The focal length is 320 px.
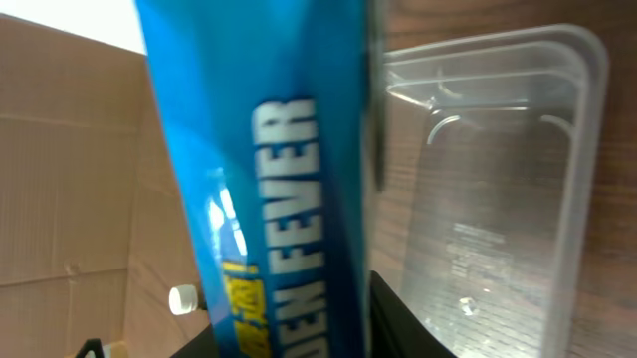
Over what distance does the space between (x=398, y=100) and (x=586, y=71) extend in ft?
0.433

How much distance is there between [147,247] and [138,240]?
0.242 ft

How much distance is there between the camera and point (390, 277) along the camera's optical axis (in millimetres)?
287

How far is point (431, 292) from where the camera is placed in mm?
258

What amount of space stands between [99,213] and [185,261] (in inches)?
15.38

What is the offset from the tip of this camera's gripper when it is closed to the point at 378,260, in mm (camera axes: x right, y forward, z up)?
(58, 203, -41)

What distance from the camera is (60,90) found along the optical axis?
0.749 metres

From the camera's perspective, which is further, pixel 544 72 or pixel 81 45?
pixel 81 45

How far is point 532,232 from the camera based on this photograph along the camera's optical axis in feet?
0.689

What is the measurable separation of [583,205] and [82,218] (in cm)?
97.9

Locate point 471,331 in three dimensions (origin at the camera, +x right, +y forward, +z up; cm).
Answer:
(11.4, 23.5, -11.3)

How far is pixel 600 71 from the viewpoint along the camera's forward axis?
0.190 m

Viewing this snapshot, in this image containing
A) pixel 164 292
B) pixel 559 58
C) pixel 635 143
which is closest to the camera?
pixel 635 143

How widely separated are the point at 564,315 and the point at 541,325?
0.050ft

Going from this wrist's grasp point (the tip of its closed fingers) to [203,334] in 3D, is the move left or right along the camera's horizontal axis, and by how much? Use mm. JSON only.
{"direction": "left", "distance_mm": 21}

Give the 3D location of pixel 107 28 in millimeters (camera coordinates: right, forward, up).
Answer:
(-479, 737, 345)

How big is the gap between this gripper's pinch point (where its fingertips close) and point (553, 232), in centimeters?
18.5

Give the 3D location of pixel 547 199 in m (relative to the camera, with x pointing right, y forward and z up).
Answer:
(0.149, 0.205, -0.014)

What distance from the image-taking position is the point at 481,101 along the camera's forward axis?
238 mm

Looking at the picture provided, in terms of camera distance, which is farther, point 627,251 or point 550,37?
point 550,37

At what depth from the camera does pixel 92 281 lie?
0.848 m

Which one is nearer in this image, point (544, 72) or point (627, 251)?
point (627, 251)

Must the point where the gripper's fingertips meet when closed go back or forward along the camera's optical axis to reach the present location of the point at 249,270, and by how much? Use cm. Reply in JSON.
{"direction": "back", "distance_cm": 4.1}

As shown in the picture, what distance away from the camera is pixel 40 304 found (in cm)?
78.0

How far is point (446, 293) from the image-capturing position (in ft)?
0.819

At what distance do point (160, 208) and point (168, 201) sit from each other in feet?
0.175

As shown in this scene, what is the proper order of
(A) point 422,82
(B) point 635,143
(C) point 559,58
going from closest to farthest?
1. (B) point 635,143
2. (C) point 559,58
3. (A) point 422,82
